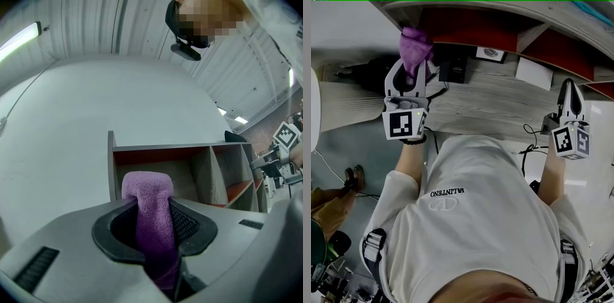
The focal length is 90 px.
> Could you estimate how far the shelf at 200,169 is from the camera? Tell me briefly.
Around 12.6 in.
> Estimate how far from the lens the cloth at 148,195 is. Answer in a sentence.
It's 3.8 in away.
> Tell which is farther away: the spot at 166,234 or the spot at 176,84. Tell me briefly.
The spot at 176,84, by depth.
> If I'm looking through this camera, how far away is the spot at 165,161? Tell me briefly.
14.3 in from the camera.
